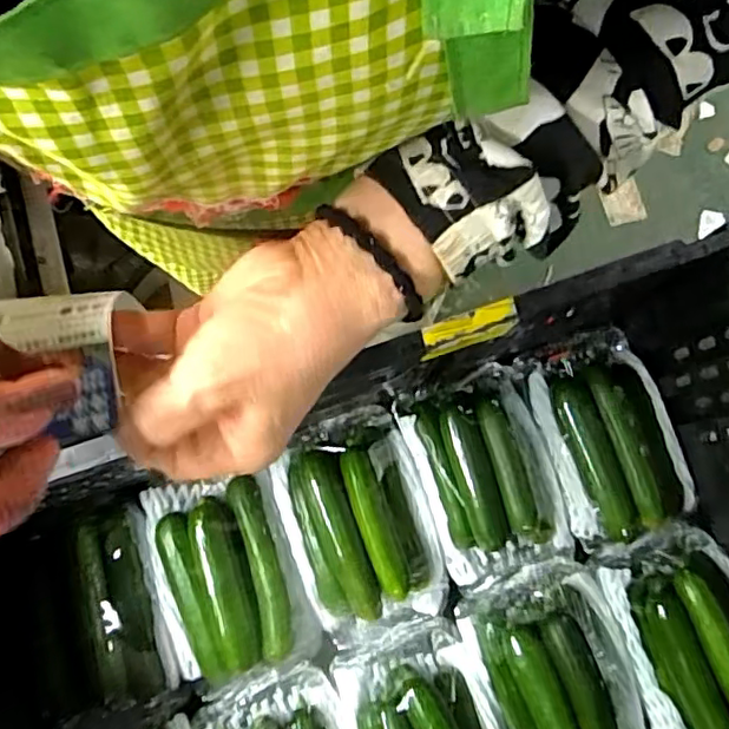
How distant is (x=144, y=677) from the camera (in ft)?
1.765

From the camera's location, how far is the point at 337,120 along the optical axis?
0.629 feet

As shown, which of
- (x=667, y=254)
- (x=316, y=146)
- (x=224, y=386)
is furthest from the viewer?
(x=667, y=254)

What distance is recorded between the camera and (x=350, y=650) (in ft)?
1.868

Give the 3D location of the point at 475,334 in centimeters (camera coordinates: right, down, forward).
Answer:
(6.8, -1.8, 41.4)

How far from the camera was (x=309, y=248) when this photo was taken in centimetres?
27.5

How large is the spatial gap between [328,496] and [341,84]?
1.345 feet

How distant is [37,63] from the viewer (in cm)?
13.3

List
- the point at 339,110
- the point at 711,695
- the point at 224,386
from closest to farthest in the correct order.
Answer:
the point at 339,110 < the point at 224,386 < the point at 711,695

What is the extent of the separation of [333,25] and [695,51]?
17.7 centimetres

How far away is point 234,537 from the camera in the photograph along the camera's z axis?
543mm

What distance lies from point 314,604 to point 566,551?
8.42 inches

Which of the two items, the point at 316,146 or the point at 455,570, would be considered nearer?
the point at 316,146

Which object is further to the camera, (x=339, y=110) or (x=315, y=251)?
(x=315, y=251)

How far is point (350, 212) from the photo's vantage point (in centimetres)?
27.8

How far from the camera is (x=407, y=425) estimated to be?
58.4 cm

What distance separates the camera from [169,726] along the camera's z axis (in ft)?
1.766

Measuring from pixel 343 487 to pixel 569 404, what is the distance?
0.639 ft

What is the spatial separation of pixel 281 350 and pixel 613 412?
1.265 feet

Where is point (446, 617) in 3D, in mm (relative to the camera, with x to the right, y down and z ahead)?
(67, 206, 566)

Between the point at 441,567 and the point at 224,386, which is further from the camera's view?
the point at 441,567

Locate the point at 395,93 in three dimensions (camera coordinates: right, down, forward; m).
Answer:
(0.009, -0.074, 0.183)

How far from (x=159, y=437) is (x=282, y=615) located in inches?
12.79
